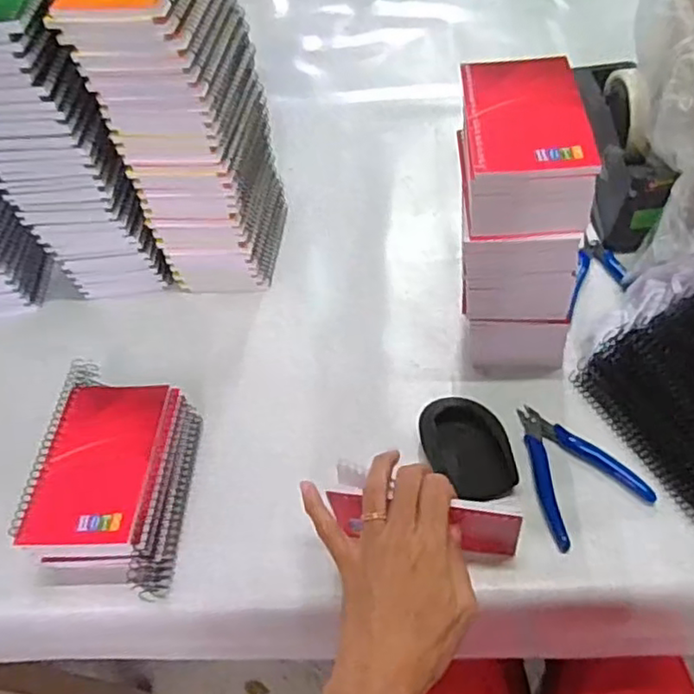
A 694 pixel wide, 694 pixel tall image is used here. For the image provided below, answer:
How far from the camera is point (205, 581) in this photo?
495 mm

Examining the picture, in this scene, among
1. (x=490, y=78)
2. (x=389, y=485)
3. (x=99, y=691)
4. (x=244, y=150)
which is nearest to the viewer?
(x=389, y=485)

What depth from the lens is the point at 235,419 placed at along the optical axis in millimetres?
575

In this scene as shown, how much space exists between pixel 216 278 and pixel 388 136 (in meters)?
0.296

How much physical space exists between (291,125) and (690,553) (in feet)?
2.172

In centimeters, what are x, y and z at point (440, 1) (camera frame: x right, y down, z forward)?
(14.4, -52.1, 96.3)

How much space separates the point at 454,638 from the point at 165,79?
43.6cm

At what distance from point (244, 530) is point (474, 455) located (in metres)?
0.191

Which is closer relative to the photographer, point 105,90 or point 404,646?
point 404,646

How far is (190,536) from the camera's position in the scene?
51.2cm

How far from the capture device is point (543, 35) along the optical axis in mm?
892

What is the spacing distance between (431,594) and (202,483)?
0.237m

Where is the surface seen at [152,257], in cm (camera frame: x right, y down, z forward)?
(-18.4, -8.5, 64.1)

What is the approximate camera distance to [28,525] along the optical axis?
0.469m

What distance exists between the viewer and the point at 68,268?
650mm

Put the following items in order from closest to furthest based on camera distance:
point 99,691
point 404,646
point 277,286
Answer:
point 404,646 → point 277,286 → point 99,691

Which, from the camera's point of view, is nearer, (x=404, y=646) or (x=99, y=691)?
(x=404, y=646)

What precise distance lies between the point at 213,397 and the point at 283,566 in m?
0.172

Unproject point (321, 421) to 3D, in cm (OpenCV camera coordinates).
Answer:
(-2.0, 6.6, 56.5)

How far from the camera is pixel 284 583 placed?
48.7cm

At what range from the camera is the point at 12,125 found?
525mm

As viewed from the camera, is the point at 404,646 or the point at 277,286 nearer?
the point at 404,646

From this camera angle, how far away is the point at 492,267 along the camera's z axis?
45.7cm
